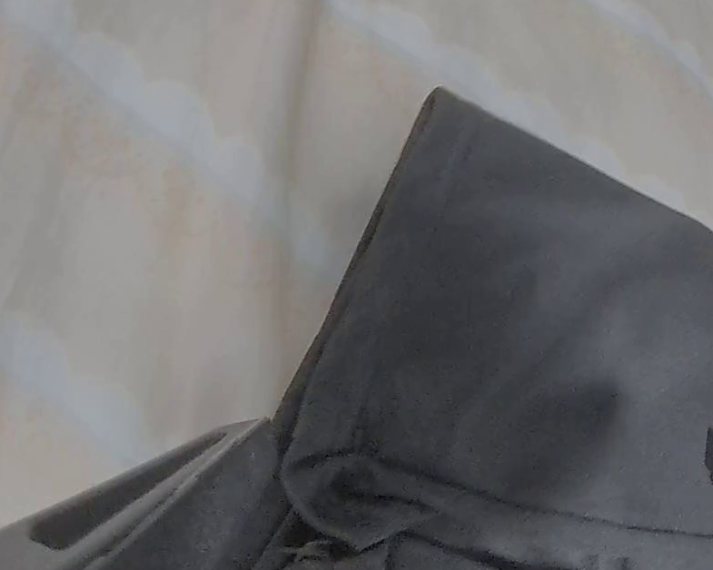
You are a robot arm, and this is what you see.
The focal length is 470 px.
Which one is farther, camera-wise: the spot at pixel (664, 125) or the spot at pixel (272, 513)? The spot at pixel (664, 125).
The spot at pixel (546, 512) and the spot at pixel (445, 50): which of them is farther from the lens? The spot at pixel (445, 50).
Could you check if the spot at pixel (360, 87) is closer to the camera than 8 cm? Nope.
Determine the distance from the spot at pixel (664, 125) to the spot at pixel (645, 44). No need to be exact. ~4 cm.
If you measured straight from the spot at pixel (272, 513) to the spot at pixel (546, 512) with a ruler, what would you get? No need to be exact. ~8 cm.
